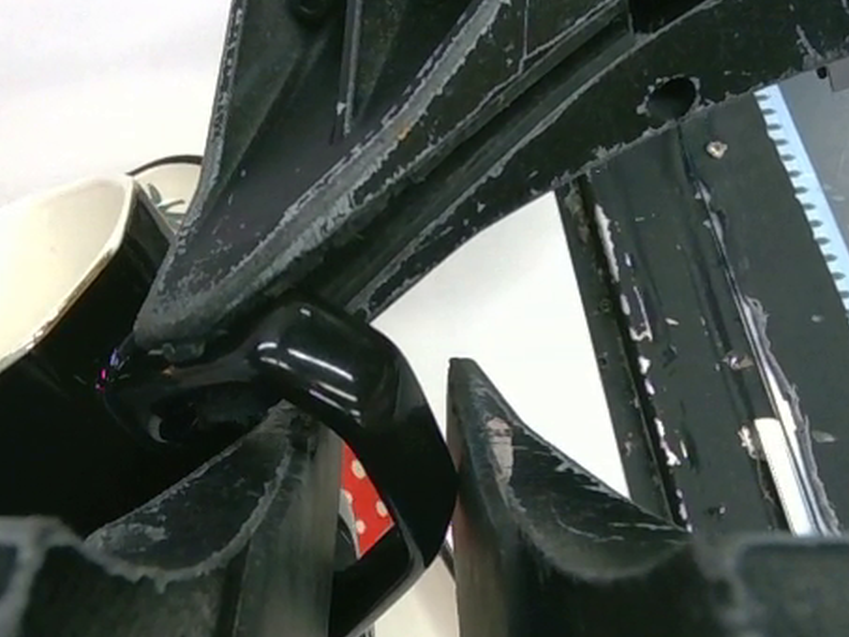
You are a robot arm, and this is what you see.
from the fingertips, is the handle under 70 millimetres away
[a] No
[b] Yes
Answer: [b]
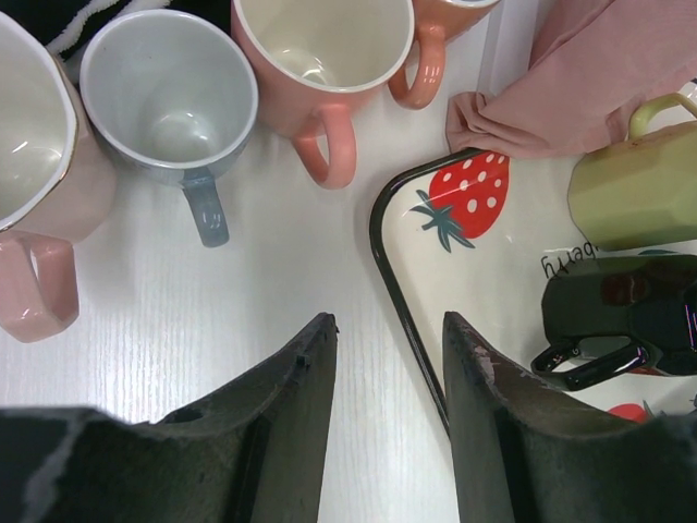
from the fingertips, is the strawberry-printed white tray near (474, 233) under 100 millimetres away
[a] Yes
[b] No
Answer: [b]
